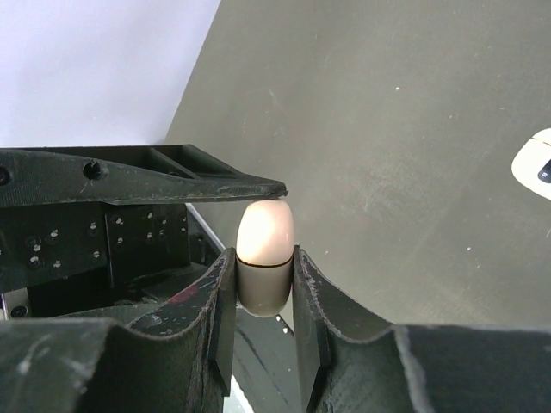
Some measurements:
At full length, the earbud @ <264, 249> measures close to 2 inches.
